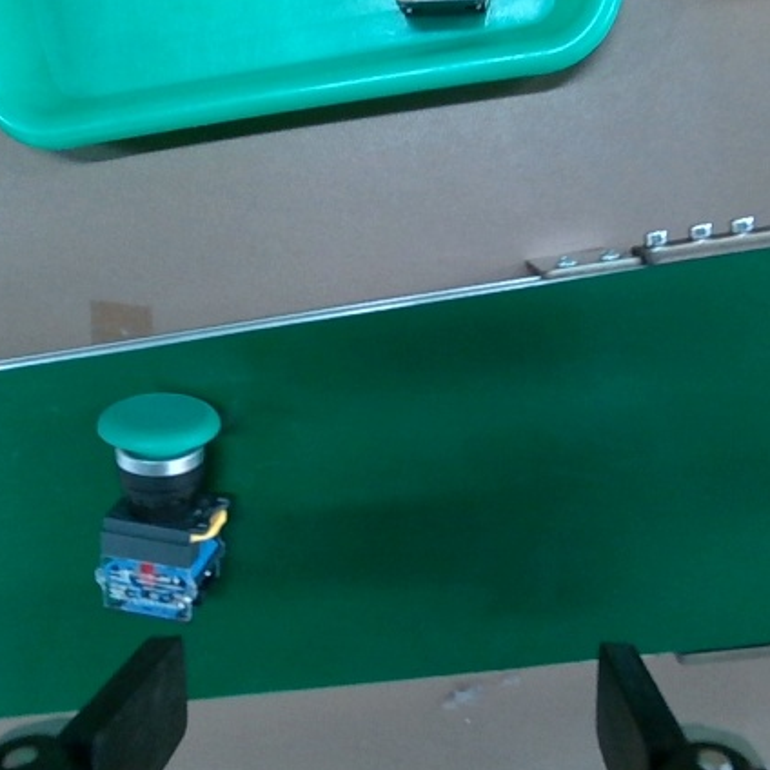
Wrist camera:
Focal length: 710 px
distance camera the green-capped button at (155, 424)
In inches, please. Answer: 9.7
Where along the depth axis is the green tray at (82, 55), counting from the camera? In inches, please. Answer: 11.4
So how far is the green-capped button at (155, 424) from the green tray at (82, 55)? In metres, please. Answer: 0.166
